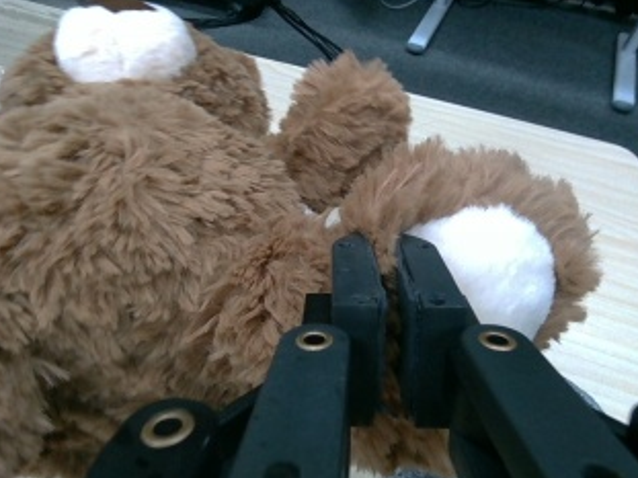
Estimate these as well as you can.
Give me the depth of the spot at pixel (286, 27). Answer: 174.8 centimetres
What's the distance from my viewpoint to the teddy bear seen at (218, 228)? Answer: 12.2 centimetres
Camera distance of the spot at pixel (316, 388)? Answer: 6.2 centimetres
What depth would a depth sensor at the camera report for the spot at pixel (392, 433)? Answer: 9.7 centimetres
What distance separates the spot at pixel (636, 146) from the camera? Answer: 138.4 centimetres
